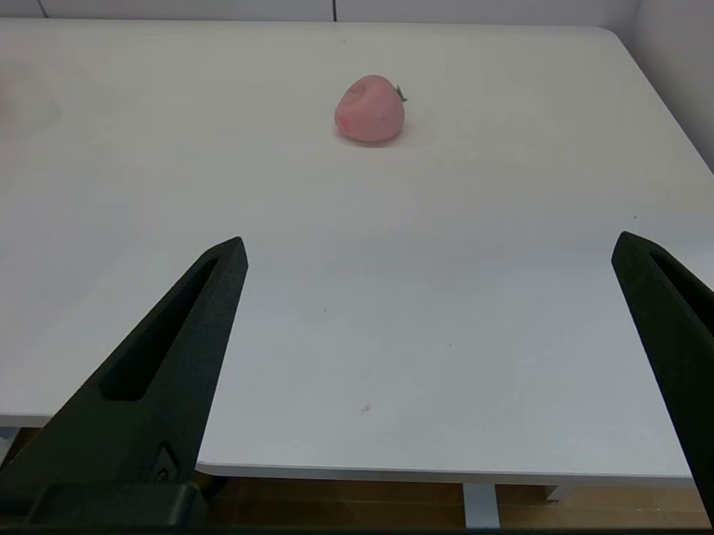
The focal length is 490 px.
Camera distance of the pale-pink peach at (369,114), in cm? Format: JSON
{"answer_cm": 39.7}
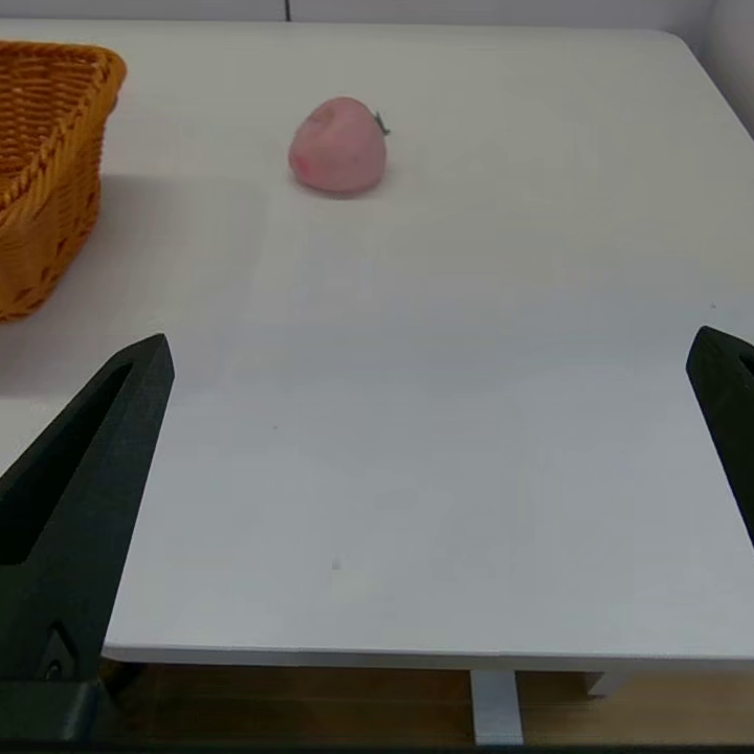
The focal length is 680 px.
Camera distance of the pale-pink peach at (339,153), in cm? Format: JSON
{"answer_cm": 39.5}
